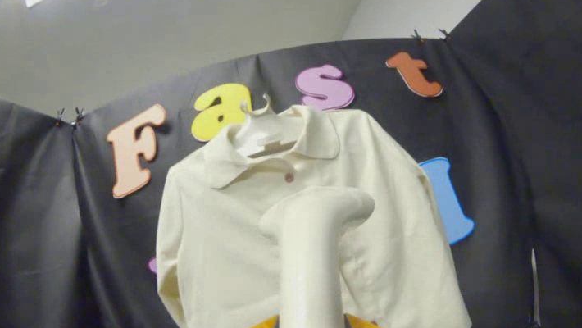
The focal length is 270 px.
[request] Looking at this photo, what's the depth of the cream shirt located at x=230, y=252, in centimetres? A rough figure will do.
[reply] About 35 centimetres.
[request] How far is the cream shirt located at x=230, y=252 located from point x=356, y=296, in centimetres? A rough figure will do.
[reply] ~19 centimetres
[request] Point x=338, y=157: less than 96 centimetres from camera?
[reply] Yep.
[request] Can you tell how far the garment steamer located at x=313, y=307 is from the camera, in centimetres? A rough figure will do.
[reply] That's 11 centimetres.
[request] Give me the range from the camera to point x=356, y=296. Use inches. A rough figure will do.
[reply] Maybe 12 inches.
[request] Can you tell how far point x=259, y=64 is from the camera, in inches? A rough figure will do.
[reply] Its depth is about 40 inches.
